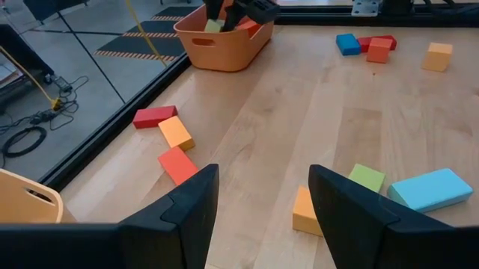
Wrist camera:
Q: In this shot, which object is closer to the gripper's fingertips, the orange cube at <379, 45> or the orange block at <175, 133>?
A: the orange block
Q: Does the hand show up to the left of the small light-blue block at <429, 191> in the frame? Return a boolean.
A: true
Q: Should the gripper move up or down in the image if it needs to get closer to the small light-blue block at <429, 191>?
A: down
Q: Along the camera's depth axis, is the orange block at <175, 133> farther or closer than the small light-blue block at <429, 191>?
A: farther
